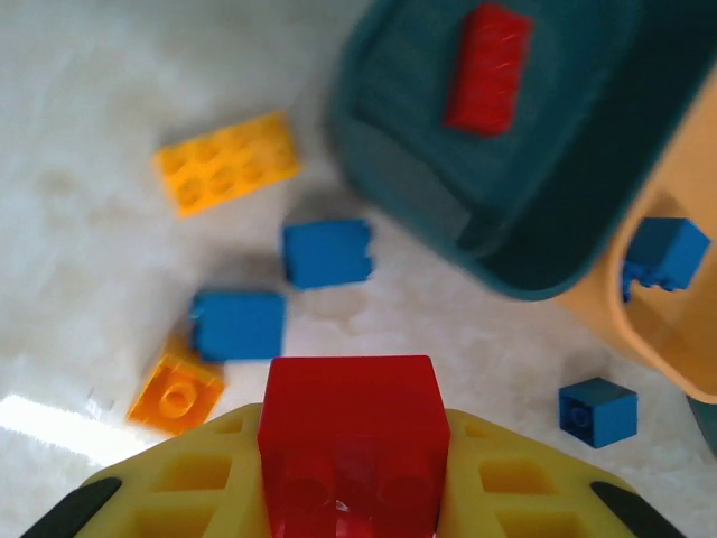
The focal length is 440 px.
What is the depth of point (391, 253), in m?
0.261
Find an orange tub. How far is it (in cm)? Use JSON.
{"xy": [666, 330], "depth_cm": 33.5}
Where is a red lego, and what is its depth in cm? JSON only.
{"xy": [354, 434], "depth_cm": 6.8}
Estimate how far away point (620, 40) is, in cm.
28.7
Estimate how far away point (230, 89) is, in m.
0.222
